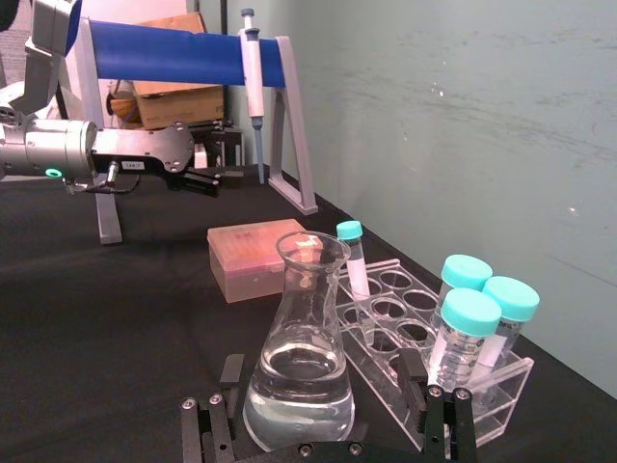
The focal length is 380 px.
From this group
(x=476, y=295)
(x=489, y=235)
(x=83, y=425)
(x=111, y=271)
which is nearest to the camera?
(x=476, y=295)

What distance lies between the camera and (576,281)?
1.937 ft

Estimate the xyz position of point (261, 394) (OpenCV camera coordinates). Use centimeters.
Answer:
(-3.1, 11.2, 26.1)

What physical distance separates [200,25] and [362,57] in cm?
109.2

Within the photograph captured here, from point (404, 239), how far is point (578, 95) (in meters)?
0.467

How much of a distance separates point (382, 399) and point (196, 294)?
22.9cm

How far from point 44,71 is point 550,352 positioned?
2.609ft

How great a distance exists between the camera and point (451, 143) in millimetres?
756

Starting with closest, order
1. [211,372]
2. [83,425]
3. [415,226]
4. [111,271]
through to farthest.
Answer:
[83,425] < [211,372] < [111,271] < [415,226]

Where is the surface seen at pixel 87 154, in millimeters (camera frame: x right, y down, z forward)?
(-215, -76, 368)

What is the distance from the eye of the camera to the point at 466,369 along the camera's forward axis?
0.248 meters

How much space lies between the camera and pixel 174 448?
0.874 feet

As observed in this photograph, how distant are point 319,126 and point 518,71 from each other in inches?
25.65

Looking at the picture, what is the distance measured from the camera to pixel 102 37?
471 mm

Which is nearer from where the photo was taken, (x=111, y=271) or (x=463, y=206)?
(x=111, y=271)

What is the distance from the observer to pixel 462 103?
2.362ft

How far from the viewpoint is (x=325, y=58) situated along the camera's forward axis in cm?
109.8

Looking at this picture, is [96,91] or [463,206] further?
[463,206]

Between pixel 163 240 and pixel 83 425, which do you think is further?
pixel 163 240

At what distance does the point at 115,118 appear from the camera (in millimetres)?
2089

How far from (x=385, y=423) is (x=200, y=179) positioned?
0.906ft

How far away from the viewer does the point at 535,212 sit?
0.629 meters

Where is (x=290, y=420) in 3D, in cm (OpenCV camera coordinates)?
(-1.1, 12.7, 25.5)
